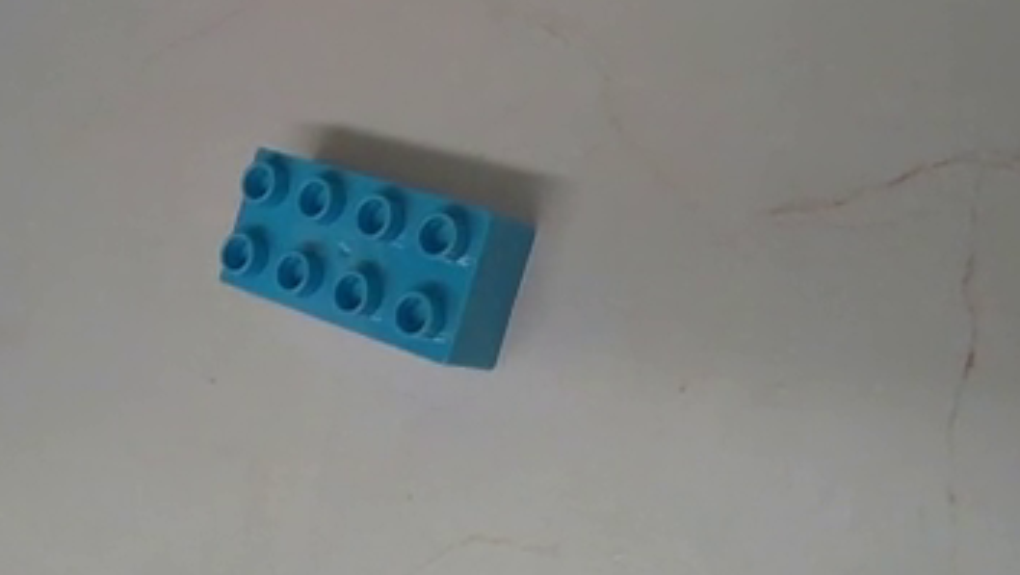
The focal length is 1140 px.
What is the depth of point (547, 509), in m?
0.23
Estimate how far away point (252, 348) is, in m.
0.27
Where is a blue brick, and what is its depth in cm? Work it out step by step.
Pixel: (377, 255)
Opposite edges: (352, 332), (395, 185)
Apparent size = √((395 − 352)² + (332 − 185)²) = 153 px
Real size ≈ 3.1 cm
Distance from the camera = focal length × real size / apparent size = 1140 × 3.1 / 153 = 23.1 cm
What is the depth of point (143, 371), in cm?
28.8
